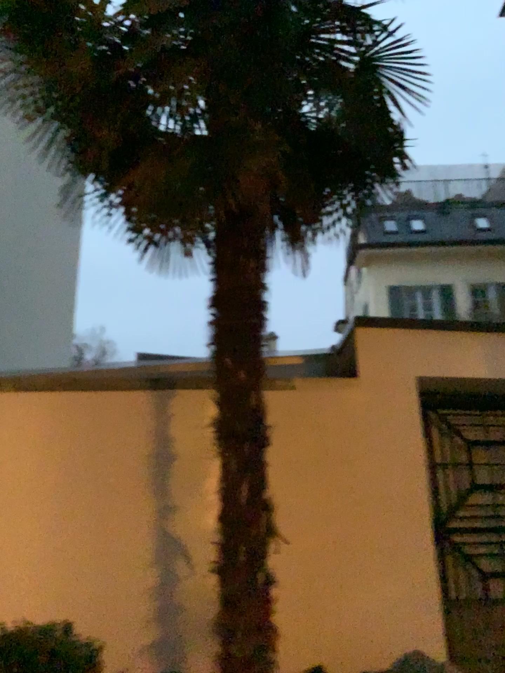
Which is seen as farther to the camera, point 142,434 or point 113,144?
point 142,434

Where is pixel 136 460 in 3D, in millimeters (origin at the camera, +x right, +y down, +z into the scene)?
(-748, 853, 3682)

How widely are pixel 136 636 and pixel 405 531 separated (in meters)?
1.77

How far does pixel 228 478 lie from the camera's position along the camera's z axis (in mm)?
3004

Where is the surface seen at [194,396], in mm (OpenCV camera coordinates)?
(-389, 464, 3867)

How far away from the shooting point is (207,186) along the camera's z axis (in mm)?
3010

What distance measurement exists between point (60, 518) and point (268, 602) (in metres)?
1.47

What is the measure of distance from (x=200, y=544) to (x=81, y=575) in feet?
2.38

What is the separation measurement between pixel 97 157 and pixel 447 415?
312cm

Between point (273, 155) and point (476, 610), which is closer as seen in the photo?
point (273, 155)

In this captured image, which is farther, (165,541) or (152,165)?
(165,541)

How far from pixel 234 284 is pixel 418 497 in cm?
187

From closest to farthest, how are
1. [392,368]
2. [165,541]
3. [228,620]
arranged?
[228,620] < [165,541] < [392,368]

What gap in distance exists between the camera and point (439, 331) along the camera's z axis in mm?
4156

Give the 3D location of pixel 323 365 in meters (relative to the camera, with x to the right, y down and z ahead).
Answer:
(0.51, 0.25, 3.97)

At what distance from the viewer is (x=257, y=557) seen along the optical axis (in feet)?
9.44

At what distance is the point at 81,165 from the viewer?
355 cm

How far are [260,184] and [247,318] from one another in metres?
0.76

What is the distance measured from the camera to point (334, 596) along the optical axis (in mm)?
3473

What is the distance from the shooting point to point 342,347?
4.08 meters

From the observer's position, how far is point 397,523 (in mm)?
3656

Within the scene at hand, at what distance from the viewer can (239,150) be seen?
9.69 feet

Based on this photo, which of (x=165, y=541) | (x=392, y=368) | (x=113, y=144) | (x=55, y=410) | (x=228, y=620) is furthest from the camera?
(x=392, y=368)
